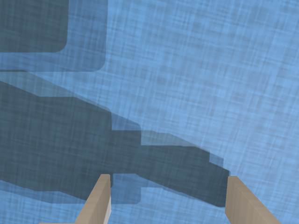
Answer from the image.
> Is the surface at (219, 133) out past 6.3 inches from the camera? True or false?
False
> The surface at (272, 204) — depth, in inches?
3.8
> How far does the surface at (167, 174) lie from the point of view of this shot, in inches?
3.7
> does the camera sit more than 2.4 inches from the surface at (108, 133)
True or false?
True
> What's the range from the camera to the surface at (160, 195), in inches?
3.7
